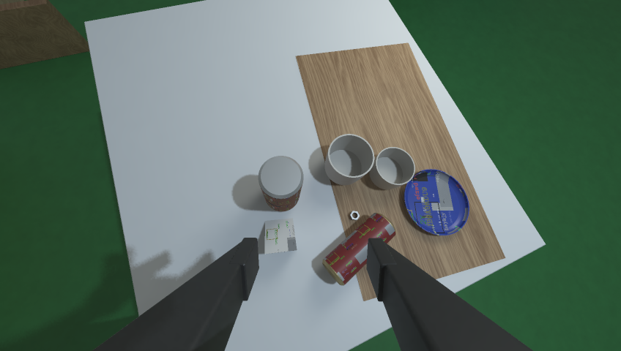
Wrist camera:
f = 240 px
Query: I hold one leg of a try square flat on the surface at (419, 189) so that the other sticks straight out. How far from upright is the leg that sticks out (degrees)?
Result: 0 degrees
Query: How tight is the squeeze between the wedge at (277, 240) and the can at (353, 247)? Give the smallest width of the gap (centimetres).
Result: 4.8 cm
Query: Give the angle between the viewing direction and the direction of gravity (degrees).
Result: 19 degrees
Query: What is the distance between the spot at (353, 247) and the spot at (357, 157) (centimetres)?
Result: 18.8 cm
